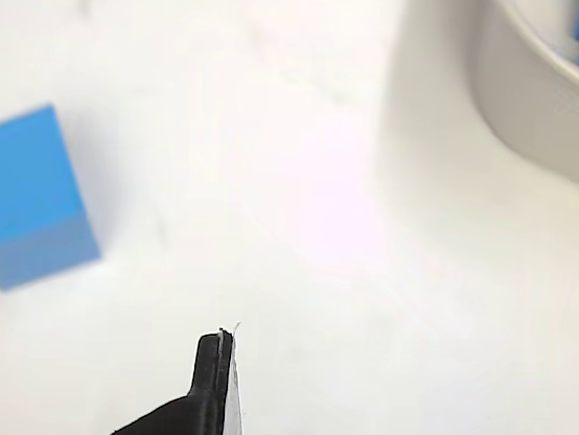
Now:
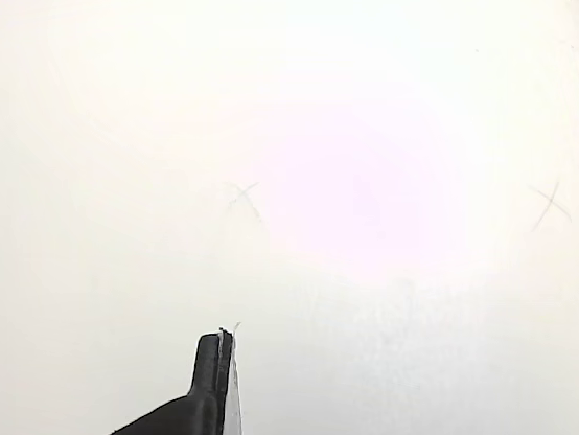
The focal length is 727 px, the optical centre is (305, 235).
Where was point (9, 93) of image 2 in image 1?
[104, 406]
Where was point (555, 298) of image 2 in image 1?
out of view
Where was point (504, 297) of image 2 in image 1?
out of view
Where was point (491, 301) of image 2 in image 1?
out of view
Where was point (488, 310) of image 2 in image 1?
out of view
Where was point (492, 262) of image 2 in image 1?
out of view
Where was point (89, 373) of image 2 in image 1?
out of view
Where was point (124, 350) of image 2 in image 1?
out of view
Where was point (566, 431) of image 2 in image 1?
out of view
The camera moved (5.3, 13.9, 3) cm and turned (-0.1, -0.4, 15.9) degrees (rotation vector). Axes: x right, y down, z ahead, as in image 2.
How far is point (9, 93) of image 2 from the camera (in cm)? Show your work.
In image 1: (104, 406)
Lens distortion: too large to triangulate
Depth by eye ≈ 24.0 cm
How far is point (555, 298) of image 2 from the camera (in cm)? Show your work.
In image 1: out of view, so can't triangulate
Depth by eye ≈ 22.1 cm
